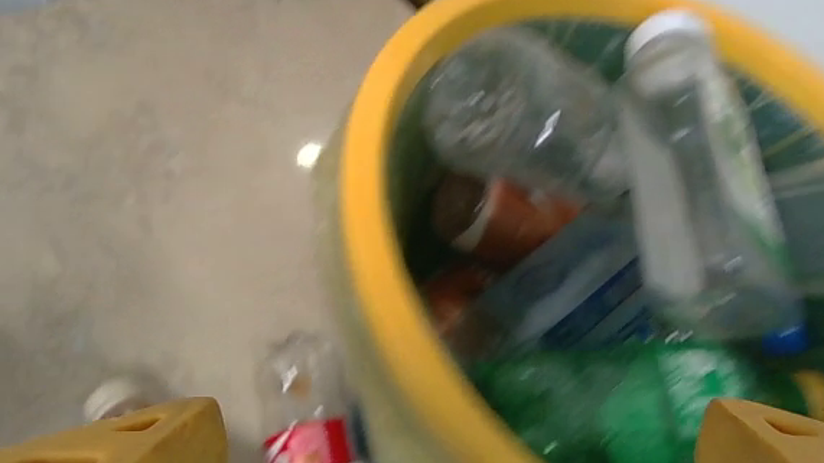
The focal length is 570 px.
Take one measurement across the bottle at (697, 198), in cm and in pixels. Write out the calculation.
True span: about 16.0 cm
Edge pixels: (651, 18), (734, 339)
Apparent span = sqrt((734 - 651)^2 + (339 - 18)^2) = 332 px
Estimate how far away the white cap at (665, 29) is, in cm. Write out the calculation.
True span: about 3.8 cm
Edge pixels: (626, 40), (702, 19)
Apparent span = sqrt((702 - 626)^2 + (40 - 19)^2) = 79 px
Depth = focal length * true span / apparent span = 570 * 3.8 / 79 = 27.4 cm
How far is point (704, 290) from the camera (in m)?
0.221
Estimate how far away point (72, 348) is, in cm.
40.6
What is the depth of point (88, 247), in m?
0.447
